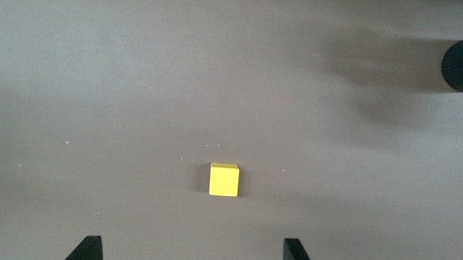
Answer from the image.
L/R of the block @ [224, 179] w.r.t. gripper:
right
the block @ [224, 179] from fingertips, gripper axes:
right by 0.028 m; down by 0.064 m; forward by 0.371 m
